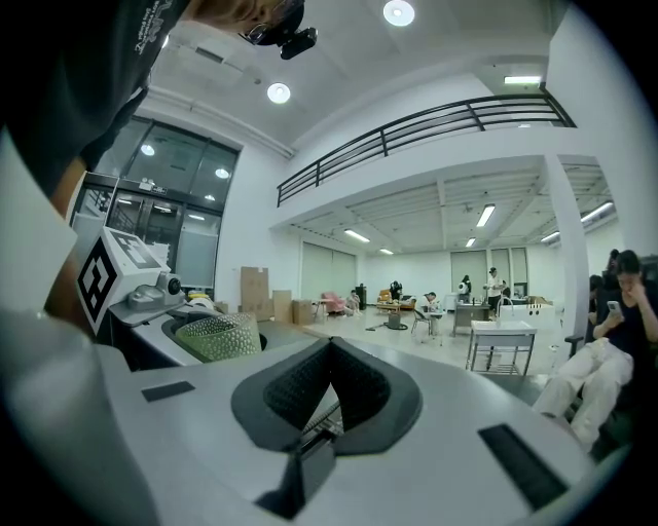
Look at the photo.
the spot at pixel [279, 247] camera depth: 4.2 meters
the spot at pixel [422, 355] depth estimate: 2.3 meters
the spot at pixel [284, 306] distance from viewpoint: 4.1 meters
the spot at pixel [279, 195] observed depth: 4.1 meters
